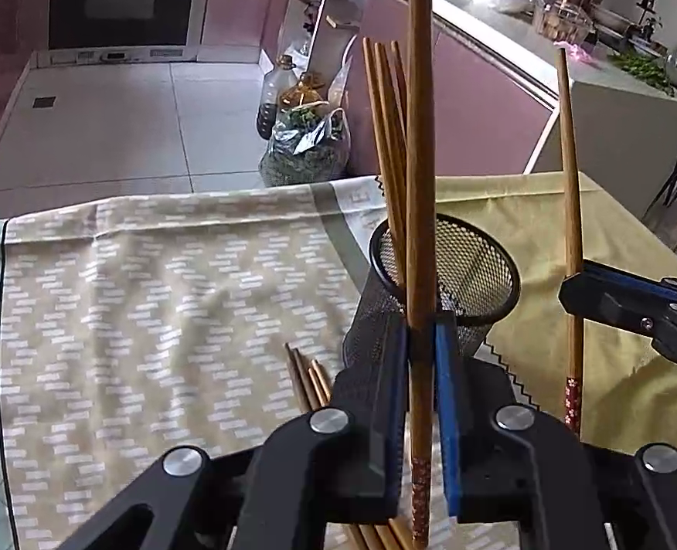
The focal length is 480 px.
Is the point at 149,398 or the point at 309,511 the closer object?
the point at 309,511

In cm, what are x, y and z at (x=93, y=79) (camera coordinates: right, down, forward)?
(-123.2, -88.1, 195.9)

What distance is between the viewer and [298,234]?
15.82 inches

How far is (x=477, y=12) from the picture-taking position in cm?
95.1

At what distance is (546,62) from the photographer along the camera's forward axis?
0.750 metres

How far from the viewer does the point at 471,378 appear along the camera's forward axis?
9.9 cm

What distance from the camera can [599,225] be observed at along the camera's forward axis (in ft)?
1.691

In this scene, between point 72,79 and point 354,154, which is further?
point 72,79

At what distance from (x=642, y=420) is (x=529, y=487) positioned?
0.334m

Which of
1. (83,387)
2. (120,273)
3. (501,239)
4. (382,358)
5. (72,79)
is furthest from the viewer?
(72,79)

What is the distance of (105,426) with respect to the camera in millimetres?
247

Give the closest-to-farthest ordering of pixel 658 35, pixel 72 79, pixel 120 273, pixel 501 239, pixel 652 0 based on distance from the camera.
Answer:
1. pixel 120 273
2. pixel 501 239
3. pixel 72 79
4. pixel 652 0
5. pixel 658 35

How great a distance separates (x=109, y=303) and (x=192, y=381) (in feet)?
0.275

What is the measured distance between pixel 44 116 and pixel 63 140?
0.233m

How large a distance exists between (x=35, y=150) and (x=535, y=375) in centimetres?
183.5

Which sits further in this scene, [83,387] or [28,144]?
[28,144]

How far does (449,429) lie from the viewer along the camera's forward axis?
0.084m

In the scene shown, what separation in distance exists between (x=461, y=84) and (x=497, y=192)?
57.7cm

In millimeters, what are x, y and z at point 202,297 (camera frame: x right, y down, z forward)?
(-97, 17, 330)

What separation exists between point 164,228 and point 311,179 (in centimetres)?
116.8

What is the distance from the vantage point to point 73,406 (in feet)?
0.815

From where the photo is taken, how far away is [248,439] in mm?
266

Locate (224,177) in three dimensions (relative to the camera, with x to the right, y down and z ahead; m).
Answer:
(-0.416, -0.338, 1.656)
